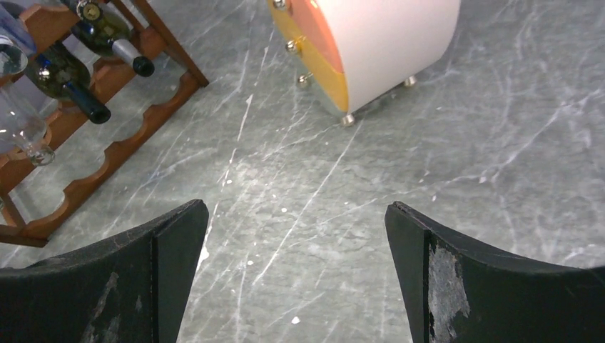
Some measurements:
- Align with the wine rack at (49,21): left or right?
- left
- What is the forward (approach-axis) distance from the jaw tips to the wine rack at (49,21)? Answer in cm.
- 30 cm
